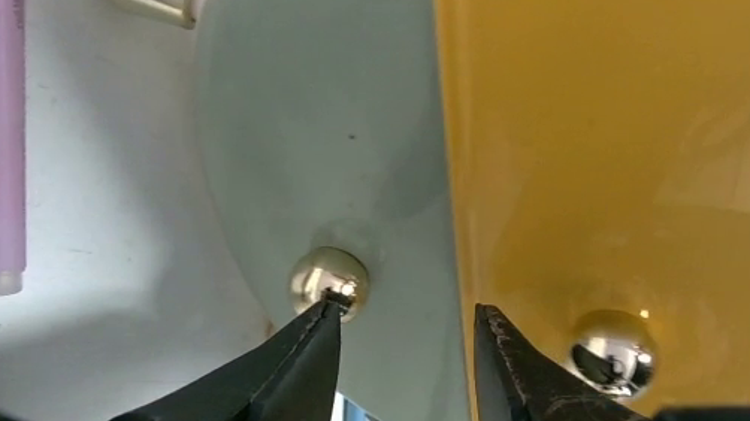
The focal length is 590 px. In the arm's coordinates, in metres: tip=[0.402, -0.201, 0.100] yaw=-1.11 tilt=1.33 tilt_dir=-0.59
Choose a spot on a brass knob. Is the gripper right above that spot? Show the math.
Brass knob: at (329, 281)
Going straight down, the gripper lands at: (405, 314)
Gap right in the picture ≈ 0.007 m, ignoring height (the point only appears left of the landing spot because of the viewpoint)
Gap up in the picture ≈ 0.003 m
Picture right, in the arm's axes = (cos(yaw), sin(yaw)) = (cos(-1.11), sin(-1.11)) = (0.445, -0.896)
Picture up, in the arm's axes = (-sin(yaw), cos(yaw)) = (0.896, 0.445)
Move = gap right * picture right + gap up * picture up = 0.007 * (0.445, -0.896) + 0.003 * (0.896, 0.445) = (0.006, -0.005) m
Target = tip + move = (0.402, -0.201) + (0.006, -0.005) = (0.408, -0.206) m
Length of the move = sqrt(0.006^2 + (-0.005)^2) = 0.008 m
Lined up (within 0.02 m)? 0.008 < 0.02, so yes
